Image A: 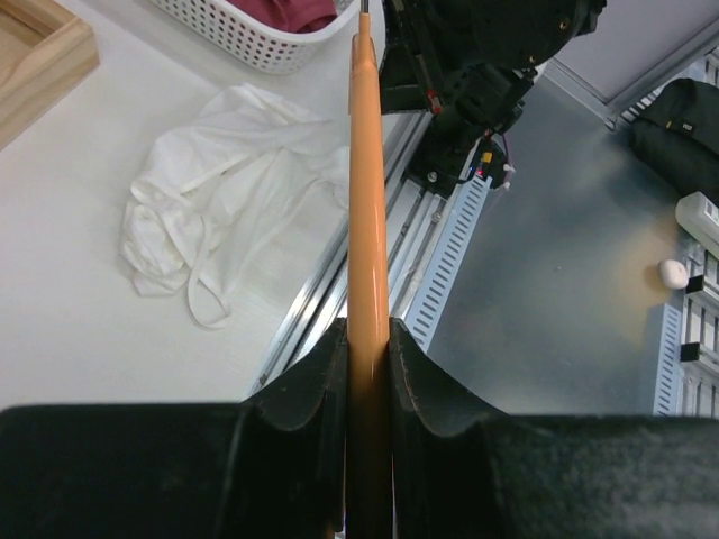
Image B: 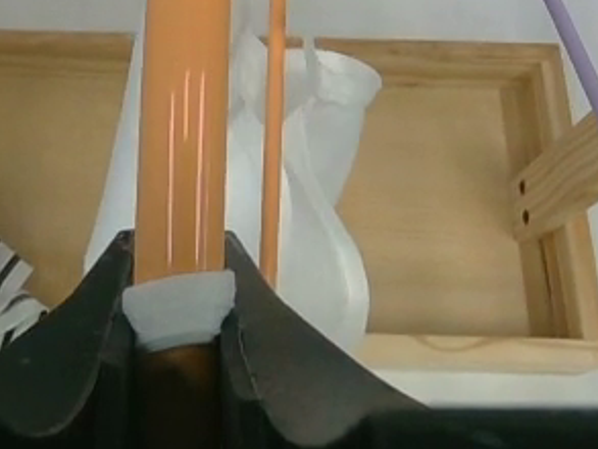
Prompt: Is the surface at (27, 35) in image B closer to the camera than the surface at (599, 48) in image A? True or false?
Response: True.

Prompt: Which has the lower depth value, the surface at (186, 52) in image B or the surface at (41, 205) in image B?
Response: surface at (186, 52) in image B

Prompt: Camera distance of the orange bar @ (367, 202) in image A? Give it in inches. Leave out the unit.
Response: 5.3

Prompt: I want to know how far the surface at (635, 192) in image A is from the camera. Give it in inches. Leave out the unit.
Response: 29.1

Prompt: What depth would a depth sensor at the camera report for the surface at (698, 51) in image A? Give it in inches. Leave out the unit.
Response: 26.3

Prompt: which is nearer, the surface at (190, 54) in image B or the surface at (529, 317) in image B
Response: surface at (190, 54) in image B

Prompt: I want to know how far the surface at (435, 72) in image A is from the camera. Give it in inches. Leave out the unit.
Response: 13.5

